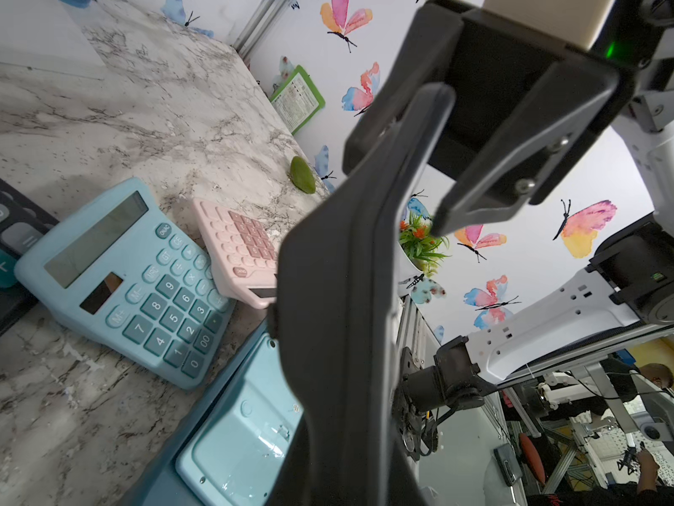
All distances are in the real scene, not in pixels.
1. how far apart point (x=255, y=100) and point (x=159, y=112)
approx. 29.6 cm
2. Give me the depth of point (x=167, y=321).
approx. 23.7 cm
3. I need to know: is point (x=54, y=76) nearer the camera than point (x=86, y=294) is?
no
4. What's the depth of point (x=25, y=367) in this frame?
approx. 17.7 cm
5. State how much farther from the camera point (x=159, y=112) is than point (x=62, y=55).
approx. 9.2 cm
